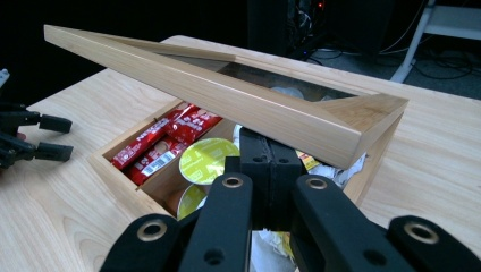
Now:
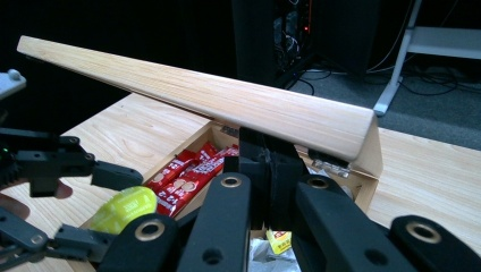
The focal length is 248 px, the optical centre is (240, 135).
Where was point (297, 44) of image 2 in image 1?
[310, 21]
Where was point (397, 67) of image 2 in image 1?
[411, 48]
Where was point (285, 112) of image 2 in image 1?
moved
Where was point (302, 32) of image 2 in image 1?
[315, 8]
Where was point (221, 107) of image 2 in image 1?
moved
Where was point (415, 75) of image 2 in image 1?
[429, 58]
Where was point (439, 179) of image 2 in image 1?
[459, 128]
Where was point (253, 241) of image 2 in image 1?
hidden
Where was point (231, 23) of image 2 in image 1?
out of view
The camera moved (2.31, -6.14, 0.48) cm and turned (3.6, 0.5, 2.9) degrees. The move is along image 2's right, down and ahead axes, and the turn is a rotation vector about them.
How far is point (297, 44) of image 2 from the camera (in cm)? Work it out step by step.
In image 1: (310, 21)
Lens distortion: small
With the camera's turn undone = (310, 21) rotated by (-3.6, -0.5, -2.9) degrees = (301, 36)
Disparity in y = 36 - 44 = -8 px, too small to triangulate
Estimated depth ~ 181.3 cm
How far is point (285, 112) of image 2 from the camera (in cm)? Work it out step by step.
In image 1: it moved, so can't triangulate
Estimated depth ~ 7.2 cm
